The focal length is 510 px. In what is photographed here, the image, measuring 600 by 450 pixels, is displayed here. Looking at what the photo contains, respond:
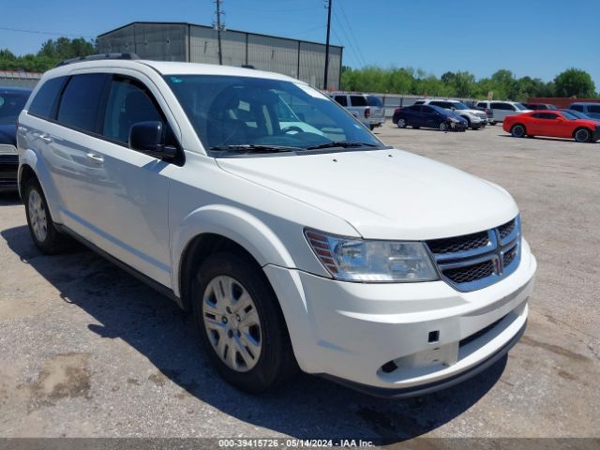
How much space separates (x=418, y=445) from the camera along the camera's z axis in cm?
254

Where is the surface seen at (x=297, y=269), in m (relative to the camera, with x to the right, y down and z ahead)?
(-0.01, 0.21, 2.38)

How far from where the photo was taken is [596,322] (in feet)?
13.2

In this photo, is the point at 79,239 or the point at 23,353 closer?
the point at 23,353

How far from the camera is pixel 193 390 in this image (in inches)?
116

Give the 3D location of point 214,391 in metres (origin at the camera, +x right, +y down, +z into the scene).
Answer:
(-0.50, 0.97, 2.94)

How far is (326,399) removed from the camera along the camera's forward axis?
2.91m

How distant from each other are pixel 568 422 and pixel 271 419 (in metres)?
1.63

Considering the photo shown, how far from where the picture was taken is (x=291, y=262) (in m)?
2.40

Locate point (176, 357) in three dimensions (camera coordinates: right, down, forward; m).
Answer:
(-0.81, 0.87, 3.31)

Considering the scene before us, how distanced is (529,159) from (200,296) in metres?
15.1

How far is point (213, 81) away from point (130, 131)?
789 millimetres

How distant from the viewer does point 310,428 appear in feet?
8.68

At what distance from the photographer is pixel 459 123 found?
29156 mm

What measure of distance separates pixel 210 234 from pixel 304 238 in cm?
73

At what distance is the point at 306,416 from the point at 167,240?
4.41 ft

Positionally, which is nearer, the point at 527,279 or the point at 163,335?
the point at 527,279

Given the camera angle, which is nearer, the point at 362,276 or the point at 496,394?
the point at 362,276

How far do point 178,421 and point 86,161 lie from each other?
7.27 feet

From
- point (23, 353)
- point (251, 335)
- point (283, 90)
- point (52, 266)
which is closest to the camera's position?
point (251, 335)

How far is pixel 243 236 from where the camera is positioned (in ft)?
8.47

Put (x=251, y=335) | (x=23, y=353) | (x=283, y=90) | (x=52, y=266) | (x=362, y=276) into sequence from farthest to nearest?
(x=52, y=266) > (x=283, y=90) > (x=23, y=353) > (x=251, y=335) > (x=362, y=276)

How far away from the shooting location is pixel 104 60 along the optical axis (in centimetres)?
431
